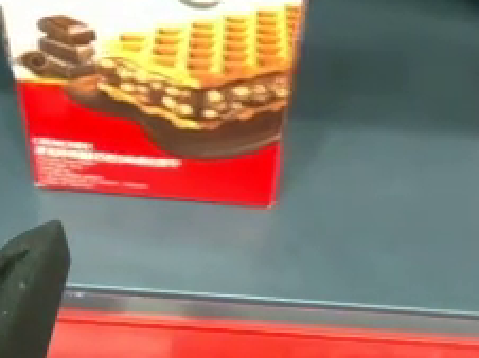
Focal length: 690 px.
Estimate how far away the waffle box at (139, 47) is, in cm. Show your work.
Actual size ≈ 10.6 cm
Opposite edges: (7, 47), (299, 47)
Size in the image = 299 - 7 = 292 px
Depth = focal length · actual size / size in the image = 690 · 10.6 / 292 = 25.0 cm
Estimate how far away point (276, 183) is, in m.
0.311
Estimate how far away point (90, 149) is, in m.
0.277
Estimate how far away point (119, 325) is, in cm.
25.1
